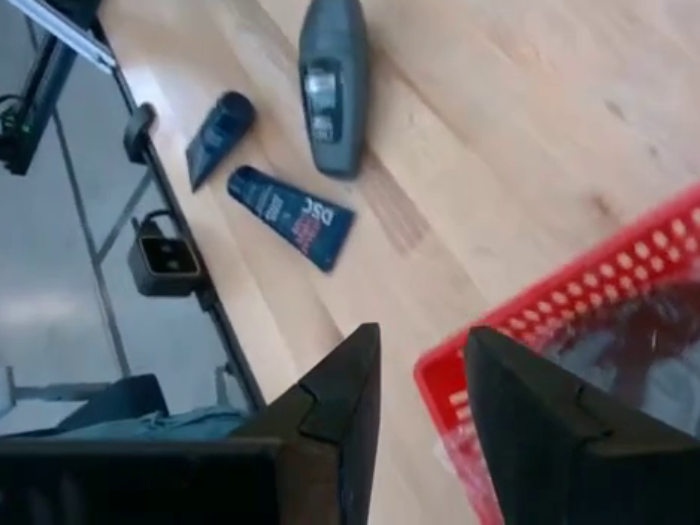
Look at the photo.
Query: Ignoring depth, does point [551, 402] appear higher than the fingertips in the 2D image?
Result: No.
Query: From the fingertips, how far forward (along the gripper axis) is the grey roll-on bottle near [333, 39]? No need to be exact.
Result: 0.23 m from the fingertips.
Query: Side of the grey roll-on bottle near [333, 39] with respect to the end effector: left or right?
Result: Going by the photo, left.
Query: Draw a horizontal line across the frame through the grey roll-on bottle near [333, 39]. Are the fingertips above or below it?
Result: In the frame, the fingertips are below the grey roll-on bottle near [333, 39].
